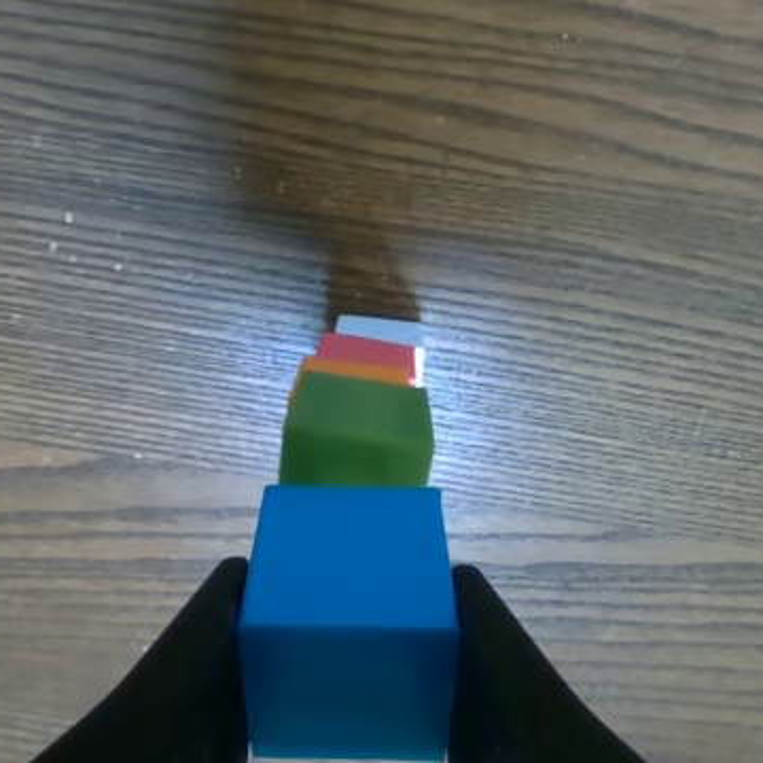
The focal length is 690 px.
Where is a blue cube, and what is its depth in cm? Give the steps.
Position in the image: (350, 634)
Endpoints: (240, 620), (456, 624)
Size in pixels = sqrt((456 - 240)**2 + (624 - 620)**2) = 216 px
True size ~ 2.4 cm
Distance from the camera = focal length * true size / size in pixels = 690 * 2.4 / 216 = 7.7 cm
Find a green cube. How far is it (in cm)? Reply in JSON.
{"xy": [350, 444], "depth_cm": 13.3}
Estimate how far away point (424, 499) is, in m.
0.101
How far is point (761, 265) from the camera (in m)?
0.204
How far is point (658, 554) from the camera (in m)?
0.240
